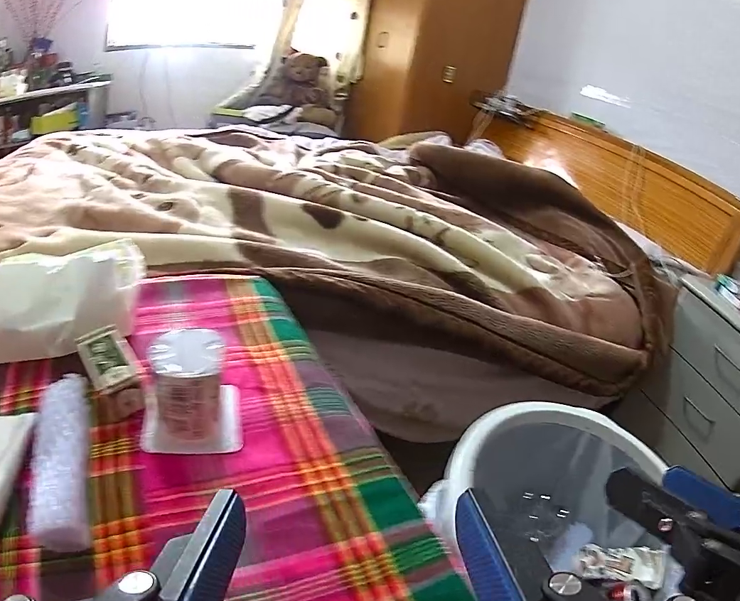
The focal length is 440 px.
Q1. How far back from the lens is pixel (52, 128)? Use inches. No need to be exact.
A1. 64 inches.

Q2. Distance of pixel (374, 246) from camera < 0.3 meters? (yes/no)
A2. No.

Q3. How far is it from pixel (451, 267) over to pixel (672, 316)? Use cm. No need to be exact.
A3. 57 centimeters.

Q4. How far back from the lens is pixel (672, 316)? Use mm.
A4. 820 millimeters.

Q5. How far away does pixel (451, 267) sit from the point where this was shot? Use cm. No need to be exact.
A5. 70 centimeters.

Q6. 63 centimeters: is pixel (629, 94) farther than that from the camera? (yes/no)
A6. Yes.

